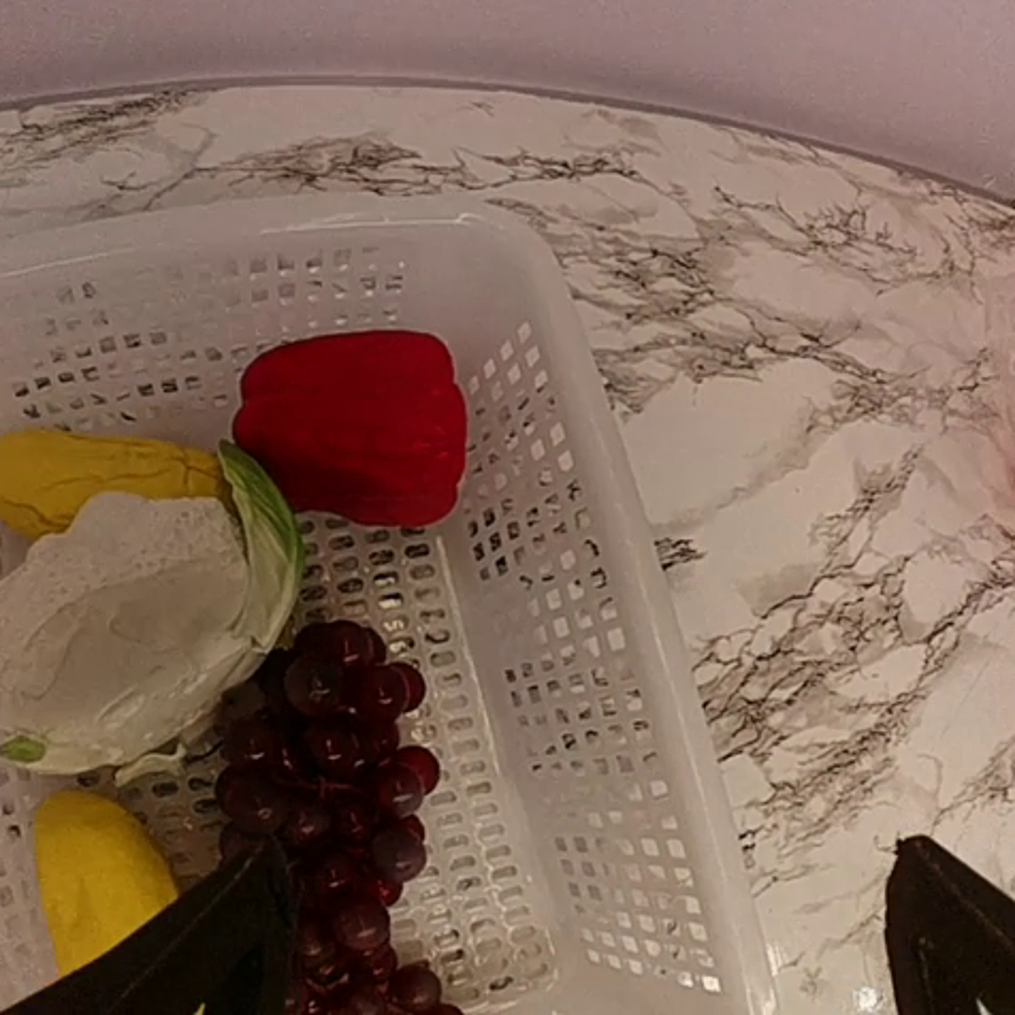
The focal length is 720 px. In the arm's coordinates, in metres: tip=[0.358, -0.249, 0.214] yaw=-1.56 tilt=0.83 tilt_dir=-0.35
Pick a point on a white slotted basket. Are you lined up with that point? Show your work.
White slotted basket: pixel (591, 696)
Going straight down, the gripper lands at: (422, 808)
Offset right in the picture ~ 0.052 m
Offset up in the picture ~ 0.041 m
Picture right, in the arm's axes = (cos(yaw), sin(yaw)) = (cos(-1.56), sin(-1.56)) = (0.011, -1.000)
Picture up, in the arm's axes = (-sin(yaw), cos(yaw)) = (1.000, 0.011)
Move = offset right * picture right + offset up * picture up = 0.052 * (0.011, -1.000) + 0.041 * (1.000, 0.011) = (0.042, -0.052) m
New position = tip + move = (0.358, -0.249) + (0.042, -0.052) = (0.400, -0.301) m
Length of the move = sqrt(0.042**2 + (-0.052)**2) = 0.067 m
Lined up (within 0.02 m)? 0.067 >= 0.02, so no
